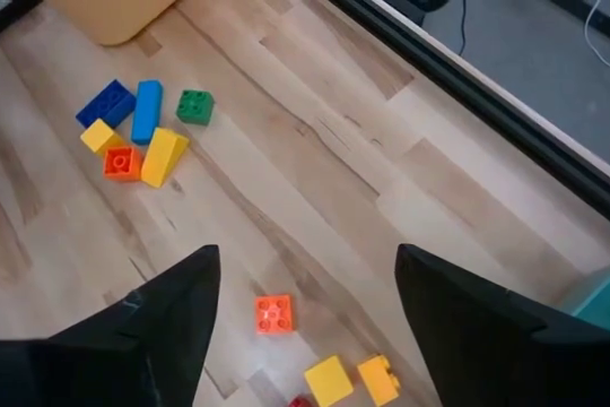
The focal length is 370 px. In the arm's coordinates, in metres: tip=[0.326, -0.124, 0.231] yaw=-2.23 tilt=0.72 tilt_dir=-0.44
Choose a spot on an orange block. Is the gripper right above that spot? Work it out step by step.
Orange block: pixel (275, 312)
Where the gripper would land: (344, 309)
Error right in the picture ≈ -0.061 m
Error up in the picture ≈ -0.003 m
Picture right, in the arm's axes = (cos(yaw), sin(yaw)) = (cos(-2.23), sin(-2.23)) = (-0.612, -0.790)
Picture up, in the arm's axes = (-sin(yaw), cos(yaw)) = (0.790, -0.612)
Move = error right · picture right + error up · picture up = -0.061 · (-0.612, -0.790) + (-0.003) · (0.790, -0.612) = (0.035, 0.050) m
Target = tip + move = (0.326, -0.124) + (0.035, 0.050) = (0.361, -0.074) m
Length of the move = √(0.035² + 0.050²) = 0.061 m
Lined up (within 0.02 m)? 0.061 ≥ 0.02, so no
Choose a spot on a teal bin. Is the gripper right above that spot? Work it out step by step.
Teal bin: pixel (606, 306)
Where the gripper would land: (344, 309)
Error right in the picture ≈ 0.210 m
Error up in the picture ≈ 0.000 m
Picture right, in the arm's axes = (cos(yaw), sin(yaw)) = (cos(-2.23), sin(-2.23)) = (-0.612, -0.790)
Picture up, in the arm's axes = (-sin(yaw), cos(yaw)) = (0.790, -0.612)
Move = error right · picture right + error up · picture up = 0.210 · (-0.612, -0.790) + 0.000 · (0.790, -0.612) = (-0.129, -0.166) m
Target = tip + move = (0.326, -0.124) + (-0.129, -0.166) = (0.197, -0.290) m
Length of the move = √((-0.129)² + (-0.166)²) = 0.210 m
Lined up (within 0.02 m)? 0.210 ≥ 0.02, so no
